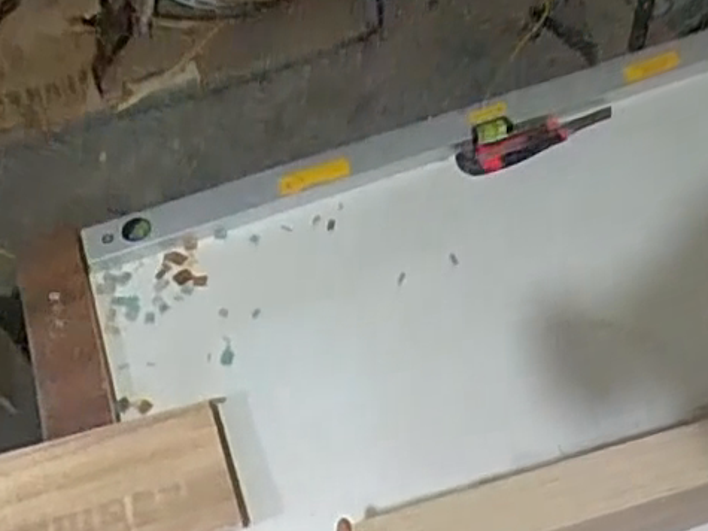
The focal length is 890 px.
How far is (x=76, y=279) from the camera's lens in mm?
1016

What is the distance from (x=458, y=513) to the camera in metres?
0.707

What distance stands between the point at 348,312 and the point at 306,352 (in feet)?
0.225

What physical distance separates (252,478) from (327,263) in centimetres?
27.2

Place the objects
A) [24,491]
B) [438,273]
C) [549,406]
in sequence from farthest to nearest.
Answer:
[438,273], [549,406], [24,491]

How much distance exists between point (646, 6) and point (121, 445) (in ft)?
6.844

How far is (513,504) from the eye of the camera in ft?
2.309

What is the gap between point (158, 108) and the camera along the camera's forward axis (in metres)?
2.148

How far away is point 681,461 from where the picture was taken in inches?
27.93

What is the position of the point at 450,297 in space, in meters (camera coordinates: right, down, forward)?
(0.112, 0.037, 1.028)

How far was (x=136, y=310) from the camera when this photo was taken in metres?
1.006

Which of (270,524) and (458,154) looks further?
(458,154)

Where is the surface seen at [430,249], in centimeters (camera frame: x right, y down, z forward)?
(9.0, -1.9, 105.3)

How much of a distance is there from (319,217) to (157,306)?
213 millimetres

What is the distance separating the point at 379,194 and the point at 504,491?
460mm

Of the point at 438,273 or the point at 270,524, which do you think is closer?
the point at 270,524

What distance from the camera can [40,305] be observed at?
100.8cm

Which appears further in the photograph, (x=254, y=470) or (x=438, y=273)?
(x=438, y=273)

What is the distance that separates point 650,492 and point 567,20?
1.806 metres

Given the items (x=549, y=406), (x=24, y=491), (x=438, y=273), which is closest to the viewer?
(x=24, y=491)

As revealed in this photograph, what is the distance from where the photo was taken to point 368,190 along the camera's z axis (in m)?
1.076

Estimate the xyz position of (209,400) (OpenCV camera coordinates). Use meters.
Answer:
(-0.148, 0.138, 0.926)

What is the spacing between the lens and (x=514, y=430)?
92.7 centimetres
